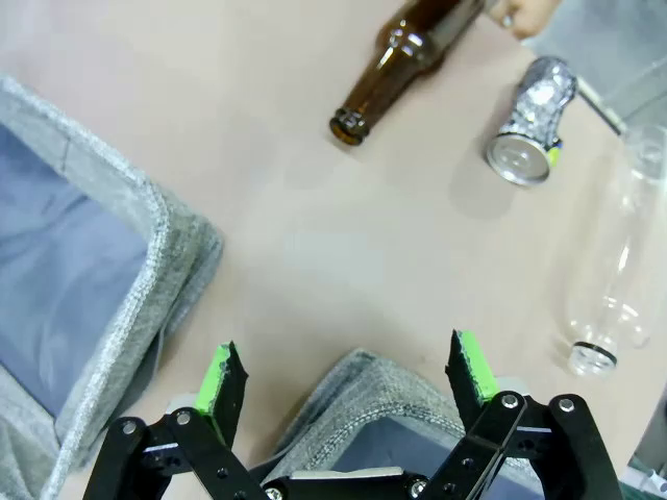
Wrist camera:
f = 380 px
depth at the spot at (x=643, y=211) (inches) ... 11.8
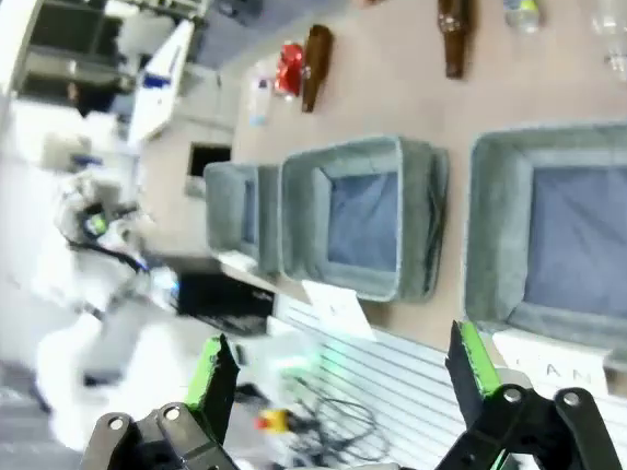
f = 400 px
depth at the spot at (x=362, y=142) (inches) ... 21.7
